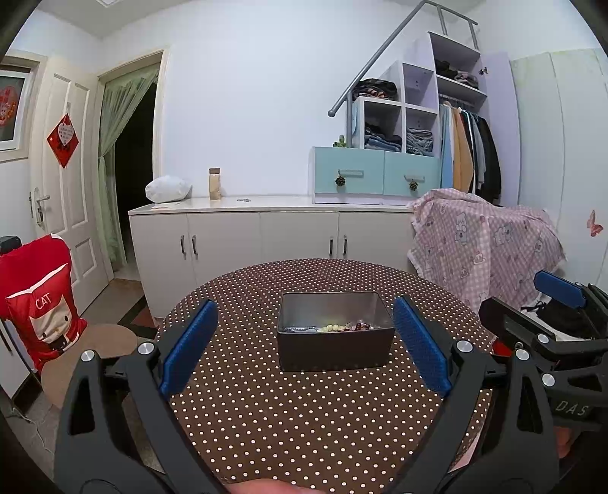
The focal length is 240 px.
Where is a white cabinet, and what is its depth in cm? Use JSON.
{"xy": [266, 236], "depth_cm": 110.5}
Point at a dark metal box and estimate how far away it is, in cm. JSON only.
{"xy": [334, 352], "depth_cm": 24.9}
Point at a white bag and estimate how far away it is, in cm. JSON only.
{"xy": [167, 189], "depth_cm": 125.7}
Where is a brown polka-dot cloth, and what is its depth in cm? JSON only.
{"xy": [304, 426], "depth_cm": 18.1}
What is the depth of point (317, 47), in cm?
122.9
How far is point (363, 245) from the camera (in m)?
1.147
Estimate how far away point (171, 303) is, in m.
1.189
